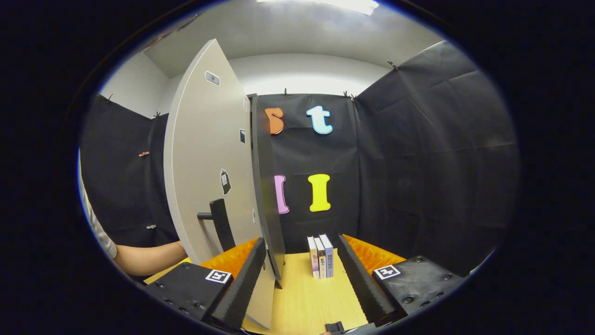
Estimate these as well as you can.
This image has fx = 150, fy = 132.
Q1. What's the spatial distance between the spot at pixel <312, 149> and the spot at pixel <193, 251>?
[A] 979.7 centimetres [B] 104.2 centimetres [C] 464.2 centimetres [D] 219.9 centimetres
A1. B

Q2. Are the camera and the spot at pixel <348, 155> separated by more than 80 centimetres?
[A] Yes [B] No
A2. A

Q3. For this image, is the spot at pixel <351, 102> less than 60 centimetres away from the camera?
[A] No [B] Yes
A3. A

